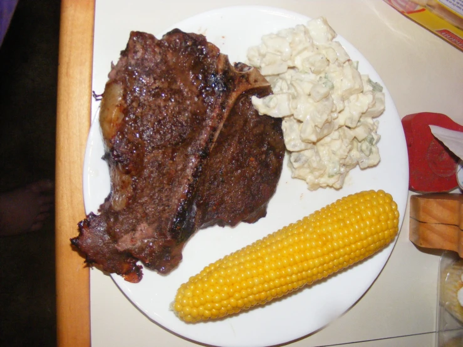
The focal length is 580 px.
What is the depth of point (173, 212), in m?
0.452
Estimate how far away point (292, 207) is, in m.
0.512
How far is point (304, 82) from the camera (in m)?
0.478
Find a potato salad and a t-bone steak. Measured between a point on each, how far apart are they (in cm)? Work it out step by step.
Potato salad: at (319, 103), depth: about 47.1 cm
T-bone steak: at (178, 151), depth: about 45.2 cm
Offset in the image plane: about 12.0 cm
Depth offset = 47.1 - 45.2 = 1.9 cm
Distance = sqrt(offset in the image plane^2 + depth offset^2) = sqrt(12.0^2 + 1.9^2) = 12.1 cm
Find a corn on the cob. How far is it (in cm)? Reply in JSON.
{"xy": [291, 256], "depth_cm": 45.8}
